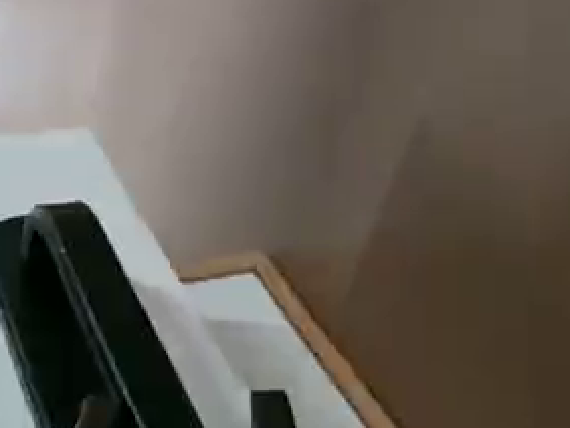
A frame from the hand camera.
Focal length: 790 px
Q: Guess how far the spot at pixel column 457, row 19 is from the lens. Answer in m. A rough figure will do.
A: 0.29 m.
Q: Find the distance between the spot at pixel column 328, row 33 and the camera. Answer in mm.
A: 350 mm.
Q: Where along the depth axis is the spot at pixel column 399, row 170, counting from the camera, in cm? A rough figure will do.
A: 32 cm.
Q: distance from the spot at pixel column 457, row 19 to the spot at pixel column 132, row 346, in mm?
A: 185 mm.
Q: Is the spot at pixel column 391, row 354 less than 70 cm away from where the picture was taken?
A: Yes.
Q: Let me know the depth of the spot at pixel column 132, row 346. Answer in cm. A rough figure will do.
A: 17 cm.
